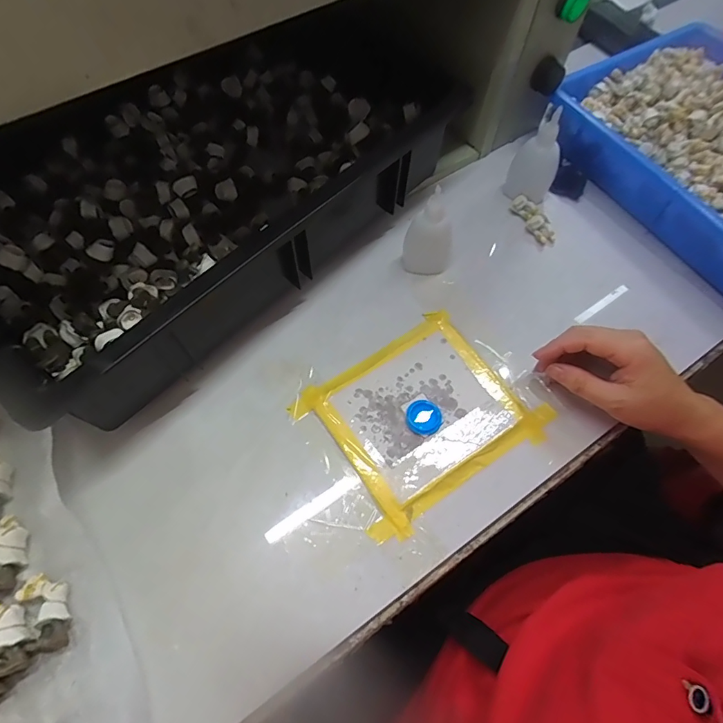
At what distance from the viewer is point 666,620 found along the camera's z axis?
25.9cm

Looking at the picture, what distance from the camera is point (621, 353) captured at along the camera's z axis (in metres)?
0.340

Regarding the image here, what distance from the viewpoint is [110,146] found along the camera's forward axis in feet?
1.538

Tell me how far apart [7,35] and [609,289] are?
1.607 feet

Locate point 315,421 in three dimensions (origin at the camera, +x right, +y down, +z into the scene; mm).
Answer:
(-39, 51, 376)

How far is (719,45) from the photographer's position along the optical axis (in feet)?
1.729

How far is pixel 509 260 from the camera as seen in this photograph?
1.505 ft

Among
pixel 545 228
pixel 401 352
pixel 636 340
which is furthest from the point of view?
pixel 545 228

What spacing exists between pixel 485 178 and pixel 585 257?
13.7cm

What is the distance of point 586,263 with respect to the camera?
1.506 feet

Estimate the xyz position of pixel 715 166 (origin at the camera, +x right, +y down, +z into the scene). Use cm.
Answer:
(34.6, -19.1, 43.5)

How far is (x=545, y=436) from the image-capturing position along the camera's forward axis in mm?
379

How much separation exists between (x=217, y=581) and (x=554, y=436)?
29.3 cm

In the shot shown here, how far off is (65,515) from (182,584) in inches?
3.80

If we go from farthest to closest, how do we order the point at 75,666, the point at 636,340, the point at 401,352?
the point at 401,352 > the point at 636,340 > the point at 75,666

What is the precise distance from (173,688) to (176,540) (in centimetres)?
9.3

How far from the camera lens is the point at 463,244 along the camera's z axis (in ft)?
1.487

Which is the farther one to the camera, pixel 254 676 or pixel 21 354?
pixel 21 354

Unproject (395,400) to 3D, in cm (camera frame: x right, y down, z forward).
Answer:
(2.9, 3.4, 38.5)

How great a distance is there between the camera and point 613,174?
0.470 m

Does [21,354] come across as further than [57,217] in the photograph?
No

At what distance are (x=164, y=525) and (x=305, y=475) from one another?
111 mm

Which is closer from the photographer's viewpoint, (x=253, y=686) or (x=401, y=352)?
(x=253, y=686)
